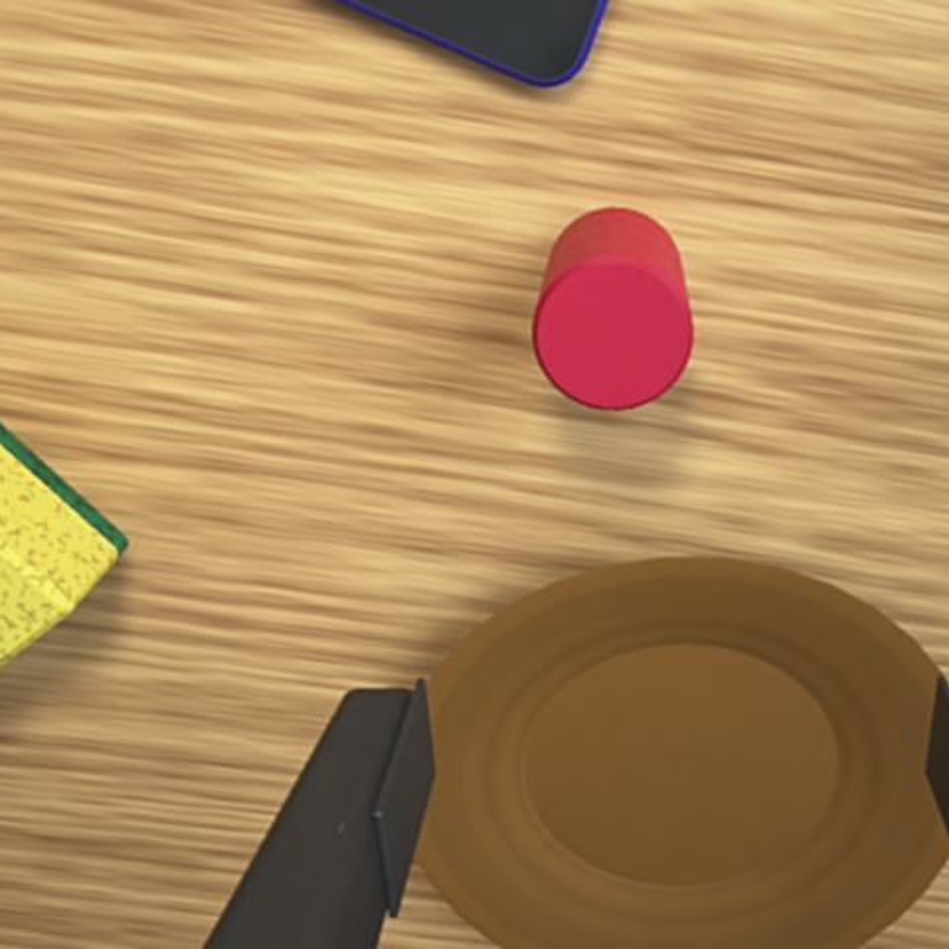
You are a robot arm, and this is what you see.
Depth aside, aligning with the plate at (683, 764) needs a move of 1.2 centimetres right and 16.5 centimetres down.
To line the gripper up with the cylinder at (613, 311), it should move 0.9 centimetres left and 0.1 centimetres up.
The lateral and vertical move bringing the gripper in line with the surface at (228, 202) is 10.8 centimetres left and 1.5 centimetres up.
